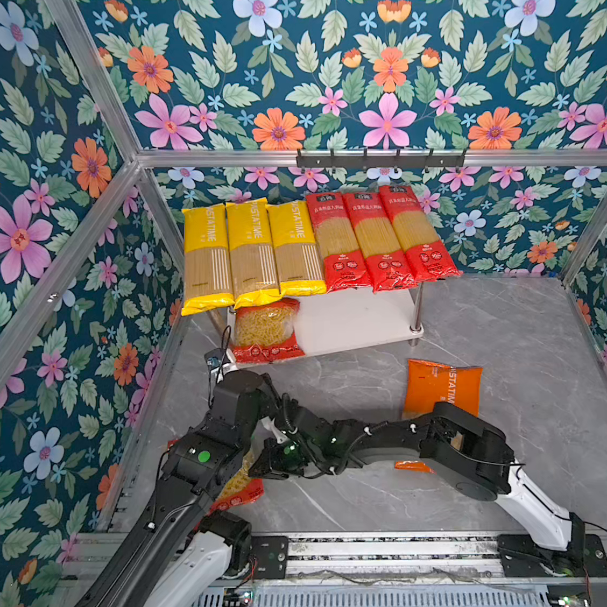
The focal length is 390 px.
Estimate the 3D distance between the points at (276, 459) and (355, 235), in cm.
47.2
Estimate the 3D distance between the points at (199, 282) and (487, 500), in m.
0.59
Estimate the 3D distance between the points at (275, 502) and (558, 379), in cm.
74.5
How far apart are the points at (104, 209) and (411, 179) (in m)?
0.71
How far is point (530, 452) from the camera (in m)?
0.89
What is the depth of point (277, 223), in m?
0.83
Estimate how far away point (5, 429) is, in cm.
64.1
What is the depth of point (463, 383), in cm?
95.4
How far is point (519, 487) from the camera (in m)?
0.58
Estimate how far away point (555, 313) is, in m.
1.15
